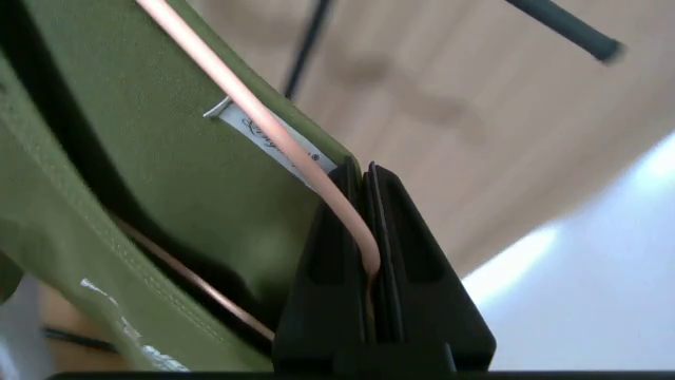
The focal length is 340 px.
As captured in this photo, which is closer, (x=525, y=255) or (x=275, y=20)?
(x=275, y=20)

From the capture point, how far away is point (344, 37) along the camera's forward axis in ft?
2.179

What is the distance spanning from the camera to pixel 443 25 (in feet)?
2.104

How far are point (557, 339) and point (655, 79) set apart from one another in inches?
23.17

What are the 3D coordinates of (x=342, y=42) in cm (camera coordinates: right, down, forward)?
(1.3, -28.6, 67.2)

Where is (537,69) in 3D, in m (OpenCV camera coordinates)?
(0.404, -0.241, 0.688)

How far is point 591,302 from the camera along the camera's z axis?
2.506ft

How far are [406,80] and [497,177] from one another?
351 mm

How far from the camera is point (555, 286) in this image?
85.0cm

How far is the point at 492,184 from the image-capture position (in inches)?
34.74

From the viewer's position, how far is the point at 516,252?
98.1 centimetres

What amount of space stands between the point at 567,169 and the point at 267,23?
0.742 metres

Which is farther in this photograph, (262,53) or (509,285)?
(509,285)

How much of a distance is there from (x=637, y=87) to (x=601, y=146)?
137mm

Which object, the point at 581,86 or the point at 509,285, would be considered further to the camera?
the point at 509,285

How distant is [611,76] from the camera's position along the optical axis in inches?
25.92

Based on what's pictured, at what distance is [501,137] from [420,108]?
0.200 metres

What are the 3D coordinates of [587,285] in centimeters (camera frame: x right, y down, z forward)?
(57.5, 21.8, 78.1)

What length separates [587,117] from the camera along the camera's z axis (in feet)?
2.355

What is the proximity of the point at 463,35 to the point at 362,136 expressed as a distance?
1.028ft

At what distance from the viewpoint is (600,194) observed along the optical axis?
81.1 centimetres
